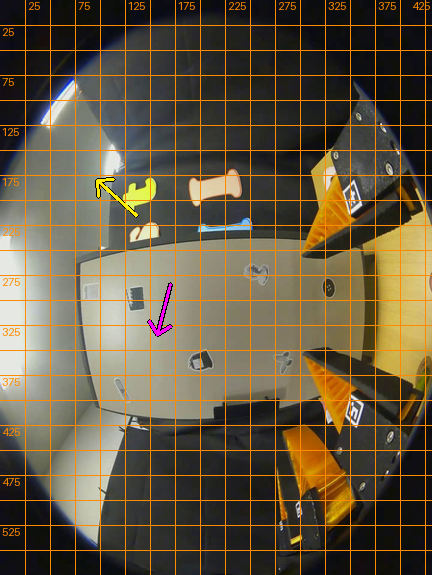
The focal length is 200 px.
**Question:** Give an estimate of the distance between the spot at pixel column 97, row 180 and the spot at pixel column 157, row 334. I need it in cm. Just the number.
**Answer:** 234.8

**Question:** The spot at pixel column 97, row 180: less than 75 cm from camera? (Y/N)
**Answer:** N

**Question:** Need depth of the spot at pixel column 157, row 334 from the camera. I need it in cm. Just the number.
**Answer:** 32.7

